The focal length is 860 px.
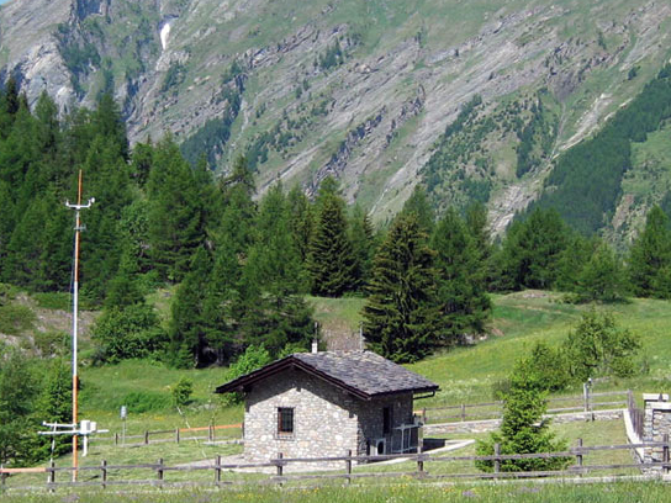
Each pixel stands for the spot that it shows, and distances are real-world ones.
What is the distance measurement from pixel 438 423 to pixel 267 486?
24.7 metres

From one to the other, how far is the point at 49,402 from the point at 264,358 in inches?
1137

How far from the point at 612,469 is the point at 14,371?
93.3ft

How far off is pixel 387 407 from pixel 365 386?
3.45 m

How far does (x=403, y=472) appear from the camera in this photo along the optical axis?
2955 cm

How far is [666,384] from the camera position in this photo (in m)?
57.6

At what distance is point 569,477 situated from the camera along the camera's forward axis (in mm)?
25565

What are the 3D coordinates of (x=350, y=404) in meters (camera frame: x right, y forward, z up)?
(0.66, 37.48, -6.70)

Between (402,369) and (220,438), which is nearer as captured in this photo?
(402,369)

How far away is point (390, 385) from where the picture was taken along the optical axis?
3917 cm

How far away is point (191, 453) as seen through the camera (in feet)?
147

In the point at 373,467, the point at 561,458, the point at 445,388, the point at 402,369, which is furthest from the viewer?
the point at 445,388

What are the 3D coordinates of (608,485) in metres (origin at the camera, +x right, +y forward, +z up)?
(7.38, 23.62, -6.34)

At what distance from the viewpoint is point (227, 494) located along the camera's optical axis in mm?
25879

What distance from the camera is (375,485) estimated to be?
87.8 feet

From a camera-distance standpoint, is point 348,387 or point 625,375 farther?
point 625,375

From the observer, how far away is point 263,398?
1542 inches

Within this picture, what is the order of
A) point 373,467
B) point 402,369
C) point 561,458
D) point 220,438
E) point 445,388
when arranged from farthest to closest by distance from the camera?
1. point 445,388
2. point 220,438
3. point 402,369
4. point 373,467
5. point 561,458

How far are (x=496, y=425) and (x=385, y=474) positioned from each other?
19.5 metres

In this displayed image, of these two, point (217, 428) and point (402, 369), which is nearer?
point (402, 369)

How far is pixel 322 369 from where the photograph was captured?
123 feet

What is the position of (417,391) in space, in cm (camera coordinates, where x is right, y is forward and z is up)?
(395, 4183, -678)

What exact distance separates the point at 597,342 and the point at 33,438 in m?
37.4
